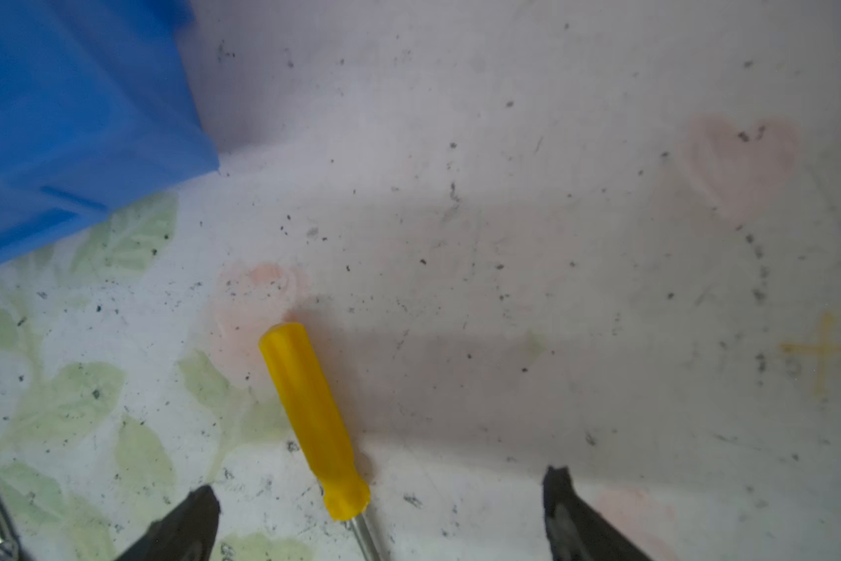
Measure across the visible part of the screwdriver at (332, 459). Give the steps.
True size ≈ 1.6 cm
Opposite edges: (311, 468), (353, 451)
Size in pixels = sqrt((353 - 311)^2 + (468 - 451)^2) = 45 px
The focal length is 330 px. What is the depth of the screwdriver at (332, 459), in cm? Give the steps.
Distance = focal length * true size / size in pixels = 330 * 1.6 / 45 = 11.7 cm
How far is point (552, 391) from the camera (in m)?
0.120
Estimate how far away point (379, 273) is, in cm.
12.3
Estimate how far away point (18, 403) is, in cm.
14.2
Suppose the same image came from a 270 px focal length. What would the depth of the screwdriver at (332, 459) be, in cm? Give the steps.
Distance = focal length * true size / size in pixels = 270 * 1.6 / 45 = 9.6 cm
